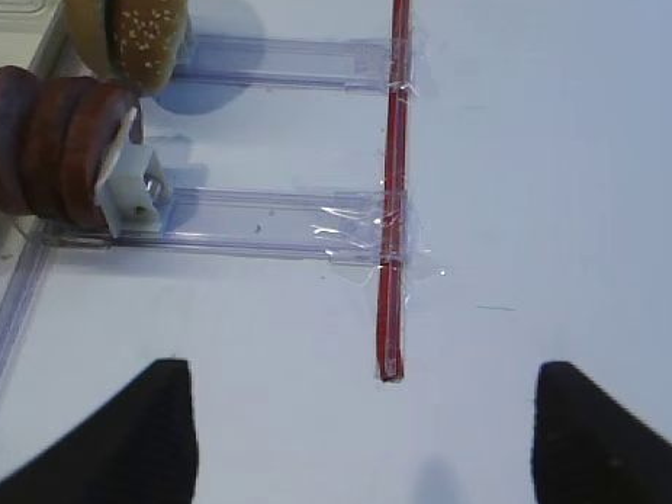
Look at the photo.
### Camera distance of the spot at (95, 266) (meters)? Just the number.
0.334

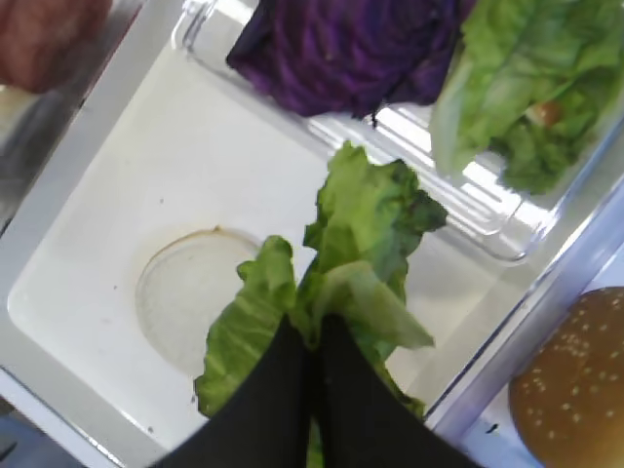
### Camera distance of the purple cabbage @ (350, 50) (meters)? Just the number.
0.232

